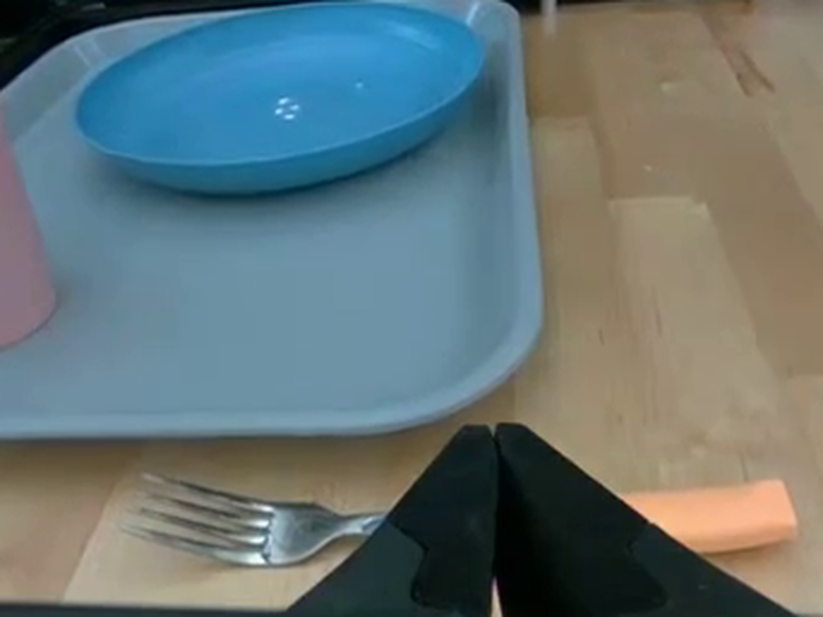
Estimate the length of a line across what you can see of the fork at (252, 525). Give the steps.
True size: about 2.1 cm
Opposite edges: (246, 565), (257, 501)
Apparent size = sqrt((257 - 246)^2 + (565 - 501)^2) = 65 px
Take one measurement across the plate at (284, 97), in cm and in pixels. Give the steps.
True size: about 22.7 cm
Opposite edges: (76, 128), (478, 71)
Apparent size = sqrt((478 - 76)^2 + (128 - 71)^2) = 406 px
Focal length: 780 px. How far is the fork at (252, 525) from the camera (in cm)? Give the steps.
Depth = focal length * true size / apparent size = 780 * 2.1 / 65 = 25.2 cm
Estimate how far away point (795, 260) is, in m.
0.330
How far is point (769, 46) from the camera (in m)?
0.493
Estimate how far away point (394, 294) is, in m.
0.340
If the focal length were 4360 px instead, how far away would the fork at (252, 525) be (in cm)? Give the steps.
Depth = focal length * true size / apparent size = 4360 * 2.1 / 65 = 140.9 cm
